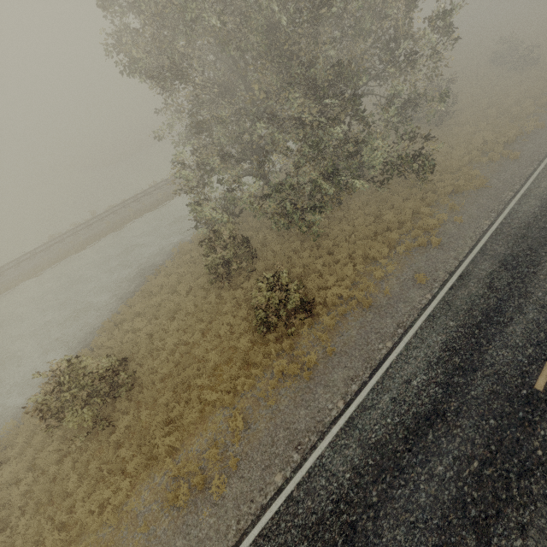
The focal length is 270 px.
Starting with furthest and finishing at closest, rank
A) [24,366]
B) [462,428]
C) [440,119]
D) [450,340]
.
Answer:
1. [440,119]
2. [24,366]
3. [450,340]
4. [462,428]

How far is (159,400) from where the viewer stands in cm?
1115

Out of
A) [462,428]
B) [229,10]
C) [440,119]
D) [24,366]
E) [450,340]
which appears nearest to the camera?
[462,428]

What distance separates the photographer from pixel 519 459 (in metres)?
6.95

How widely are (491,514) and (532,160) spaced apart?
19218 mm

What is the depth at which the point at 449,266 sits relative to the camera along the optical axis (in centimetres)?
1237

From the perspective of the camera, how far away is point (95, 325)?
17094 millimetres

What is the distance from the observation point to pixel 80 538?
873 cm

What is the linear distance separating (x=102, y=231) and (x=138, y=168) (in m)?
23.2

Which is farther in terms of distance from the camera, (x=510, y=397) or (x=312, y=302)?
(x=312, y=302)

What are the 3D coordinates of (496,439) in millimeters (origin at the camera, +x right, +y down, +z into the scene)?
(5988, 4471, 7355)

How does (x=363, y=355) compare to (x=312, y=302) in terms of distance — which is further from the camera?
(x=312, y=302)

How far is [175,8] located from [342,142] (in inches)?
331

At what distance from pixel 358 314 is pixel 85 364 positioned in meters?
11.4

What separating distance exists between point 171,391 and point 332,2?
613 inches

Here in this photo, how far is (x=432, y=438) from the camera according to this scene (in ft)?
25.5

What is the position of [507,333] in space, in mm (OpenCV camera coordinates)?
(7939, 2046, 9289)

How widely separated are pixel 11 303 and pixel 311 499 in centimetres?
2772

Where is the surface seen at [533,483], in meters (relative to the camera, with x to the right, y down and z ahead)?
(6.26, 5.05, 6.58)

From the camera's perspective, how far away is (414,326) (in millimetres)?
10555

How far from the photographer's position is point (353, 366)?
10.2 m

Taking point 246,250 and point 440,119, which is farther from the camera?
point 440,119
